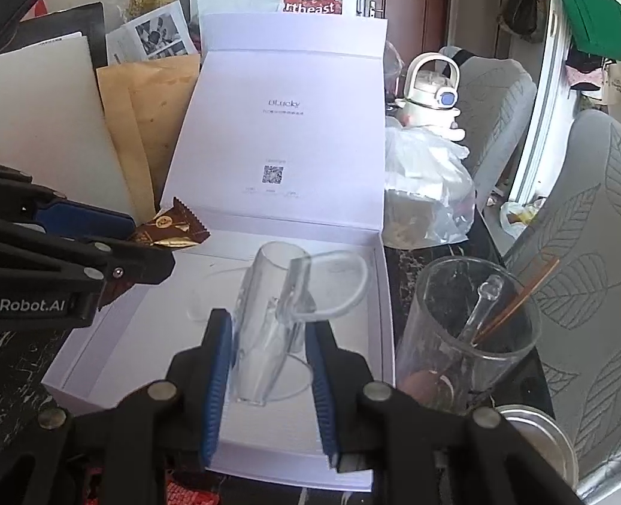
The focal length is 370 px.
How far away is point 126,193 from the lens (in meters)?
0.40

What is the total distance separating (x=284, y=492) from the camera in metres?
0.21

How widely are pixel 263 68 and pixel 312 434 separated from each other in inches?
15.27

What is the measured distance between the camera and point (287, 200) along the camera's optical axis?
13.99 inches

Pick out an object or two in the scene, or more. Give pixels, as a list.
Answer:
- small clear glass cup (275, 311)
- tall glass beaker (466, 336)

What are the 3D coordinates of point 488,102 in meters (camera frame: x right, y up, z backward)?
(0.343, 0.270, -0.591)

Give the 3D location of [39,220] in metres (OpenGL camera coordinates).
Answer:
(-0.125, 0.013, -0.137)

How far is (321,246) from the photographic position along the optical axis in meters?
0.36

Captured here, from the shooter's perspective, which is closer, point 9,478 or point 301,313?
point 9,478

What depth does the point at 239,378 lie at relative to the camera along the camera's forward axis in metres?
0.12

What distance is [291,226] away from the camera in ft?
1.17

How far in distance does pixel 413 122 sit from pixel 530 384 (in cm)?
41.0

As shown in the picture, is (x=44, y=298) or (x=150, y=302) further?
(x=150, y=302)

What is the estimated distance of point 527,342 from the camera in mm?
190

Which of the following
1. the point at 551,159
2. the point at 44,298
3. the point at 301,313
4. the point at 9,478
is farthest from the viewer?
the point at 551,159

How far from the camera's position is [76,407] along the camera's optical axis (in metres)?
0.19

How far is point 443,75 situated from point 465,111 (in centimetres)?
22.6

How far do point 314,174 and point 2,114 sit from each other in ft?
1.05
